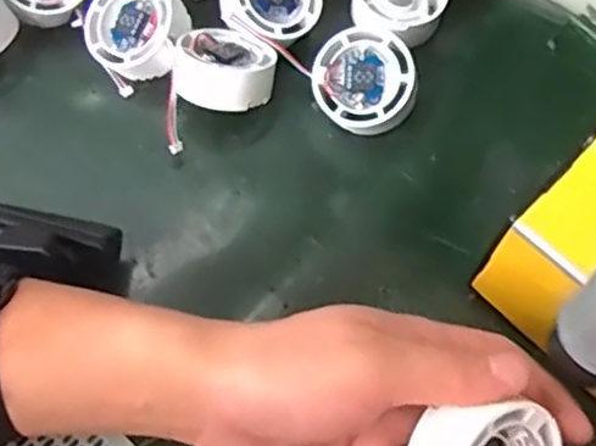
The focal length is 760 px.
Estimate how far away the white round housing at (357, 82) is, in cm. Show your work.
Endpoints: (363, 29), (363, 137)
Actual size ≈ 6.0 cm
Size in pixels = 137 - 29 = 108 px
Depth = focal length · actual size / size in pixels = 760 · 6.0 / 108 = 42.2 cm
